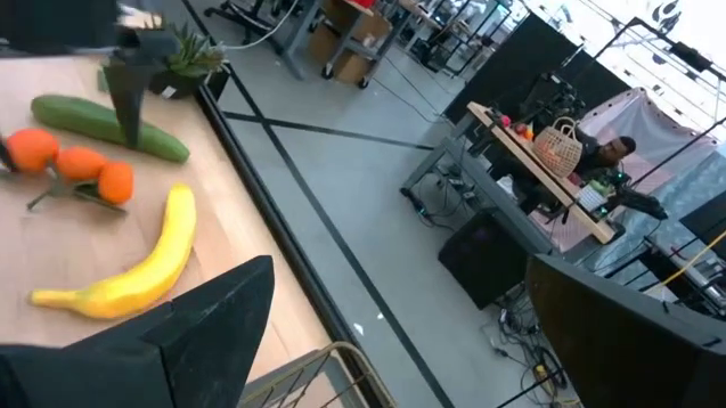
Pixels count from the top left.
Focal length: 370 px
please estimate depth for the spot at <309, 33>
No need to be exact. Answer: 356 cm
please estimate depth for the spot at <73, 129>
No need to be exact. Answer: 42 cm
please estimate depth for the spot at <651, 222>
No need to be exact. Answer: 235 cm
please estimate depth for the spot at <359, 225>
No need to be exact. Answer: 221 cm
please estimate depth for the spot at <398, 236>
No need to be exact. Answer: 238 cm
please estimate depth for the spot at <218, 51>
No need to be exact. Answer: 56 cm
